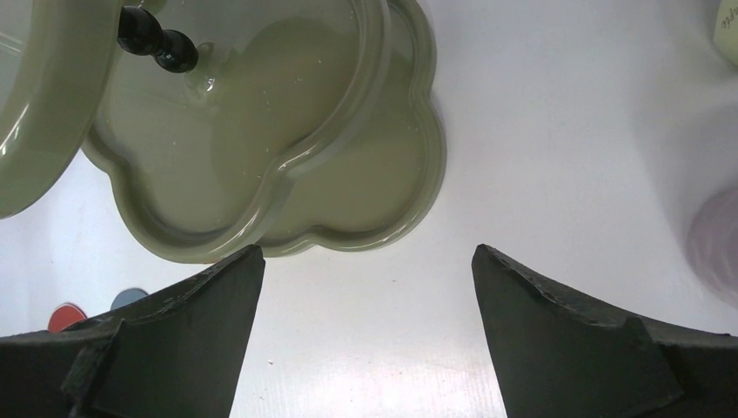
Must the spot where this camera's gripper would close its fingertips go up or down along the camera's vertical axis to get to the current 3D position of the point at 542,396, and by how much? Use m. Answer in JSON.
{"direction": "down", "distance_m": 0.028}

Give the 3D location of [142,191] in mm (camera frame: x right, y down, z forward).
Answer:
(-153, -12, 247)

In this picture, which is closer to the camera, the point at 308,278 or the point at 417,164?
the point at 417,164

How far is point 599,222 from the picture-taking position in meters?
0.271

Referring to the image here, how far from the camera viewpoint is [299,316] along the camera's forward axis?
0.358 m

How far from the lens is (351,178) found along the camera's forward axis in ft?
1.113

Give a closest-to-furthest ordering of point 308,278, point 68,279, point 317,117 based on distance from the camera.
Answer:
point 317,117 → point 308,278 → point 68,279

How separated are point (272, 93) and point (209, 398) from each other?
0.544 ft

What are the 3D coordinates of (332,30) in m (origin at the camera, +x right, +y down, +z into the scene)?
(-0.022, -0.096, 0.202)

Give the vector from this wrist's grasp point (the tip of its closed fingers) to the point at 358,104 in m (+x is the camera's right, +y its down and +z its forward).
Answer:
(-0.006, -0.069, 0.039)

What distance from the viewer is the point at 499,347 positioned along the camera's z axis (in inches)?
4.67

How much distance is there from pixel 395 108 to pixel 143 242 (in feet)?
0.709

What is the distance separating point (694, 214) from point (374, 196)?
0.756 feet

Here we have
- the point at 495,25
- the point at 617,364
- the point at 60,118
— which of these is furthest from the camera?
the point at 495,25

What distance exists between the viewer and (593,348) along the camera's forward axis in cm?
6.9

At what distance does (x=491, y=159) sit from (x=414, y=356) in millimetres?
175

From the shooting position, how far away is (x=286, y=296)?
0.364 meters

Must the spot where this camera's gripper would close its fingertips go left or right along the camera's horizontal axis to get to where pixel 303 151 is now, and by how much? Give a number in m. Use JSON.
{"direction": "left", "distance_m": 0.035}

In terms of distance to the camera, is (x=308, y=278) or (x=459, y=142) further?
(x=308, y=278)

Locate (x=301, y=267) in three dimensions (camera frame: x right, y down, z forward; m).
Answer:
(-0.068, 0.056, 0.359)

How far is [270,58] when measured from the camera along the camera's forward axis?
0.217 m

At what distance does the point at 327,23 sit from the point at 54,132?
0.139 m

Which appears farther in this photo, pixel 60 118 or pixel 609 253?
pixel 609 253

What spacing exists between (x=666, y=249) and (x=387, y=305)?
0.688 ft

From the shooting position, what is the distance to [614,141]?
0.270 metres

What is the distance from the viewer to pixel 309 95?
8.11 inches

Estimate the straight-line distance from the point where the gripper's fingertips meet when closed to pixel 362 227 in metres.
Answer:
0.183
